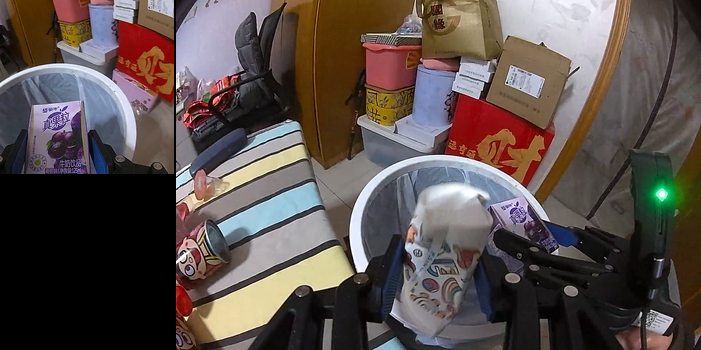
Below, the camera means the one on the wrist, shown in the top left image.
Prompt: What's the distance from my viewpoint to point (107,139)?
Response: 19.8 cm

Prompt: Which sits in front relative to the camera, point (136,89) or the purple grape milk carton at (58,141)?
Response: The purple grape milk carton at (58,141)

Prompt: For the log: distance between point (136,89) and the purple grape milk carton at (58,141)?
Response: 69.3 cm

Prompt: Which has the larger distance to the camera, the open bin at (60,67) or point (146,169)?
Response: The open bin at (60,67)

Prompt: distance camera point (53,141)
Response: 9.6 cm

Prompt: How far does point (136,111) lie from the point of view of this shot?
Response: 77.9 cm

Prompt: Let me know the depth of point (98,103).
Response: 22.7 cm

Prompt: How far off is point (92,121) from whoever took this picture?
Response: 25.2 cm

